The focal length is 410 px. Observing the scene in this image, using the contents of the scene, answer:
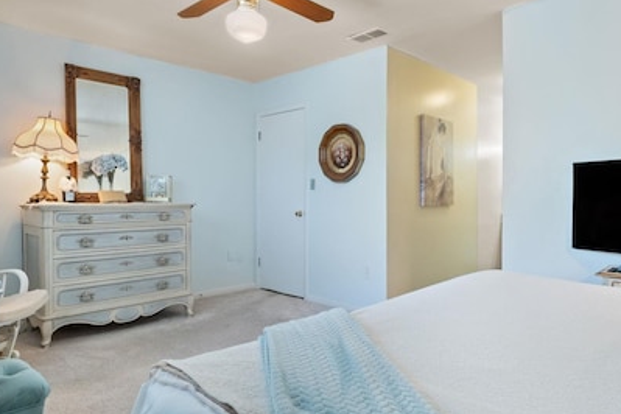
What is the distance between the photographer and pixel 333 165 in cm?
415

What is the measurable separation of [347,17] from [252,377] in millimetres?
2906

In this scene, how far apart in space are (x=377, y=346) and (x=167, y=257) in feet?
9.74

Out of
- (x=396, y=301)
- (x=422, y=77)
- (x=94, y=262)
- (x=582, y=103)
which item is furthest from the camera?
(x=422, y=77)

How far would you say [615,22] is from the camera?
2.47 m

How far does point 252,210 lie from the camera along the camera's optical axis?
497 centimetres

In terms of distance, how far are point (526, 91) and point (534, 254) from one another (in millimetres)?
1191

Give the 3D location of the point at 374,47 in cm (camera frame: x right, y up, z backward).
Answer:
(60, 148, -376)

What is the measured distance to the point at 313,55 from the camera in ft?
13.1

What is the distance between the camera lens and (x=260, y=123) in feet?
16.1

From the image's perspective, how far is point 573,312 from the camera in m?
1.45

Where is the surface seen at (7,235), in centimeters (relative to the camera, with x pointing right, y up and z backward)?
(-243, -23, -351)

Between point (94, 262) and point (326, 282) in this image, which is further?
point (326, 282)

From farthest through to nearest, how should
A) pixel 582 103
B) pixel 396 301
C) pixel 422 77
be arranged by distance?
pixel 422 77
pixel 582 103
pixel 396 301

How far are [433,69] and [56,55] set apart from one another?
3514 mm

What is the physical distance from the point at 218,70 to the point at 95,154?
153 centimetres

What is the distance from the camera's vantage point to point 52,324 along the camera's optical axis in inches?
124

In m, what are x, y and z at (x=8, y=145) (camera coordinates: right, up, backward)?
(-2.40, 0.50, -3.49)

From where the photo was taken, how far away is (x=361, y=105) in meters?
3.91

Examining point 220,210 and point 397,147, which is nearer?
point 397,147

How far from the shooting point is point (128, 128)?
402 centimetres

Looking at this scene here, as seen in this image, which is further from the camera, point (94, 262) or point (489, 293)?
point (94, 262)

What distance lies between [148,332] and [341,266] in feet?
5.90
